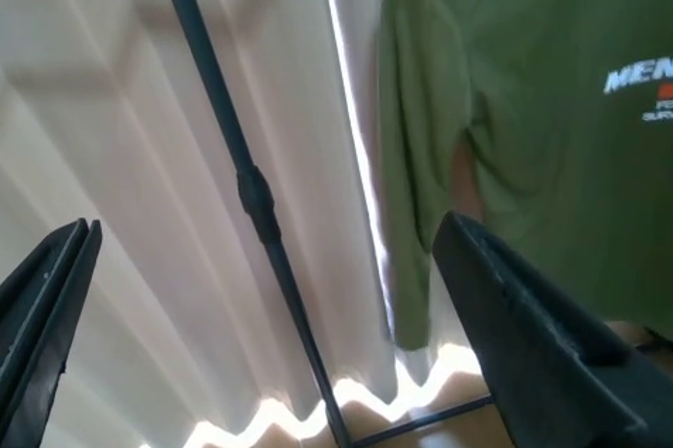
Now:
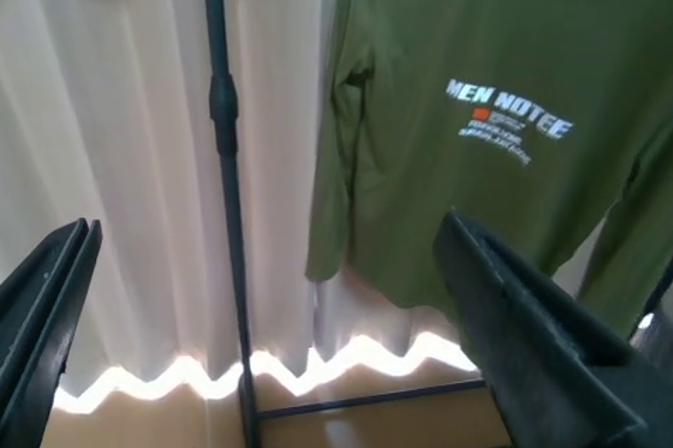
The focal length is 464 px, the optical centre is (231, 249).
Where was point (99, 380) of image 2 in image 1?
[190, 440]
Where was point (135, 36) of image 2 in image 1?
[145, 132]
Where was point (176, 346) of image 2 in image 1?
[256, 393]
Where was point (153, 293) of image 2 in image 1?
[222, 353]
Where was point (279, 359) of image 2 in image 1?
[365, 386]
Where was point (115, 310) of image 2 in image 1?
[189, 376]
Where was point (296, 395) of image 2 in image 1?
[390, 420]
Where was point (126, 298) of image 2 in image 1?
[197, 365]
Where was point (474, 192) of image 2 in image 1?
[548, 210]
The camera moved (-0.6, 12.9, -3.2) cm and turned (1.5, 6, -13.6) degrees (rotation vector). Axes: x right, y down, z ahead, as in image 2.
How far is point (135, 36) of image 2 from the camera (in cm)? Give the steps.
Same point in image 1: (145, 132)
Lens distortion: small
Corrected for the turn = (145, 132) rotated by (-1.5, -6, 13.6) degrees = (124, 119)
Disparity in y = 119 - 36 = 83 px
Pixels from centre = 119 - 249 = -130 px
Depth = (focal length × move down - pixels from centre × move ahead) / disparity = (464 × 12.9 - (-130) × (-3.2)) / 83 = (5985.6 - 416) / 83 = 5569.6 / 83 = 67.1 cm
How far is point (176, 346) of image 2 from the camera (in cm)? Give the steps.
Same point in image 1: (256, 393)
Lens distortion: small
Corrected for the turn = (256, 393) rotated by (-1.5, -6, 13.6) degrees = (171, 403)
Disparity in y = 403 - 346 = 57 px
Pixels from centre = 403 - 249 = 154 px
Depth = (focal length × move down - pixels from centre × move ahead) / disparity = (464 × 12.9 - 154 × (-3.2)) / 57 = (5985.6 - (-492.8)) / 57 = 6478.4 / 57 = 113.7 cm
